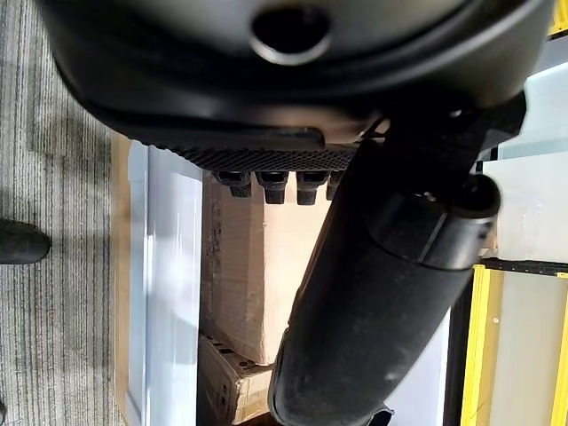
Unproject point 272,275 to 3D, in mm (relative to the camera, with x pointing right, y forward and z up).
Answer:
(-20, 255, -49)

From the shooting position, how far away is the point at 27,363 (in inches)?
19.03

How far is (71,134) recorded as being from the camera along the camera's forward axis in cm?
52.0

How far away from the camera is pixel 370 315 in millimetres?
63

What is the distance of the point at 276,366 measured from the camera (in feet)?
0.285

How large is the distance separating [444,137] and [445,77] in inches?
0.41

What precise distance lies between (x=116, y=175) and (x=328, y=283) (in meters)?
0.636

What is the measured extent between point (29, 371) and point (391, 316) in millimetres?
710

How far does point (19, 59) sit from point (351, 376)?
2.403ft

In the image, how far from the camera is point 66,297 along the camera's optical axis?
51.6 centimetres

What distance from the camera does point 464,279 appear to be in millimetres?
60

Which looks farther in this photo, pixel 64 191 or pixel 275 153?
pixel 64 191

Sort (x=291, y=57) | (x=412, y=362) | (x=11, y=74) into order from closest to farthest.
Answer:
1. (x=291, y=57)
2. (x=412, y=362)
3. (x=11, y=74)

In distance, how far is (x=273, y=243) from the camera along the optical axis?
0.257 meters

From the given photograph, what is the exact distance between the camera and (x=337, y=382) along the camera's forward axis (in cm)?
7.3

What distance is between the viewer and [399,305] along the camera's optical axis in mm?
61

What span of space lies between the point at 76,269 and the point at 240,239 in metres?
0.441

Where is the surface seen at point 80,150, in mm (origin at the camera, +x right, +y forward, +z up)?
(-421, 527, 146)

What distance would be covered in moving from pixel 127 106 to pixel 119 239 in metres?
0.599

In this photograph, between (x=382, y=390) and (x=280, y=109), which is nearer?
(x=280, y=109)

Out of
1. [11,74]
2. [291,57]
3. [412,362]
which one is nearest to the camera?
[291,57]

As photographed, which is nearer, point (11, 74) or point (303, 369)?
point (303, 369)

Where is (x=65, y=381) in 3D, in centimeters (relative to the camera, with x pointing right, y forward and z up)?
(-44.7, 51.9, -30.9)
